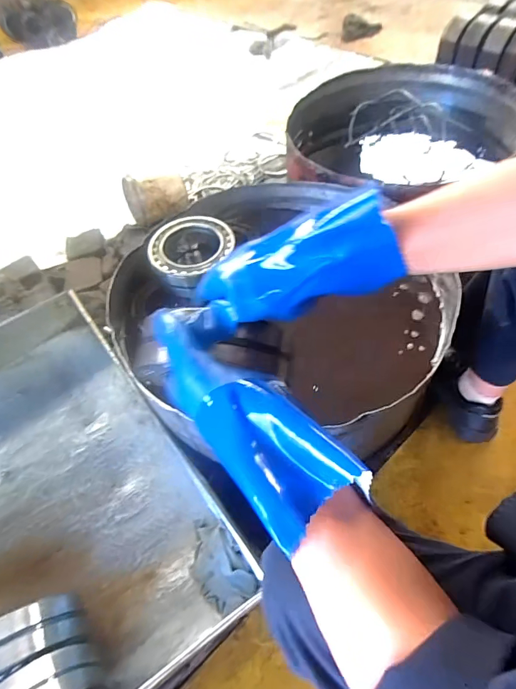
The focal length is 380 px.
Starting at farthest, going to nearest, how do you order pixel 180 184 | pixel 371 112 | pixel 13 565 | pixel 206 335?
1. pixel 180 184
2. pixel 371 112
3. pixel 13 565
4. pixel 206 335

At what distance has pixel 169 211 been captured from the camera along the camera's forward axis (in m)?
1.26

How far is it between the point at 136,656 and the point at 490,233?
2.274 feet

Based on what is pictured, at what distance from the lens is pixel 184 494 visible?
2.207ft

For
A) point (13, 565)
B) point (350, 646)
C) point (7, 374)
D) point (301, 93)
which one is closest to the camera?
point (350, 646)

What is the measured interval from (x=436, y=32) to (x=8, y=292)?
243.9 cm

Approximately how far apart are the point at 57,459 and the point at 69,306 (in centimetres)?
33.7

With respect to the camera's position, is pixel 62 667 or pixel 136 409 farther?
pixel 136 409

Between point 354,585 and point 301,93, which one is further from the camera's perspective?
point 301,93

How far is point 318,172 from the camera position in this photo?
79.0cm

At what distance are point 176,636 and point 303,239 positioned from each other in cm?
59.4

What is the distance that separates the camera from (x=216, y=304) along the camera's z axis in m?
0.32

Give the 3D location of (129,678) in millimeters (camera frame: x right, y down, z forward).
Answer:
(-183, 476, 533)

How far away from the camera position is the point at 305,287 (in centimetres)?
31.2

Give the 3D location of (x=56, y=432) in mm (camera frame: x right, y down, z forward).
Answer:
(-408, 177, 761)

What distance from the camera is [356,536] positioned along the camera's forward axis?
0.25m

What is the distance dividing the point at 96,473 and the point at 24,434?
187 mm

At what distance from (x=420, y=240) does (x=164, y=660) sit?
2.094 feet

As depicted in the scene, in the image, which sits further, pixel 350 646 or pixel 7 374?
pixel 7 374

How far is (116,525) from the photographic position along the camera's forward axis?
654 mm

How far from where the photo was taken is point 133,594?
59.3cm

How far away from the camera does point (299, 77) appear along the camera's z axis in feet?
6.32

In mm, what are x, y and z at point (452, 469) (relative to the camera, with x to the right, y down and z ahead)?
(400, 256, 773)
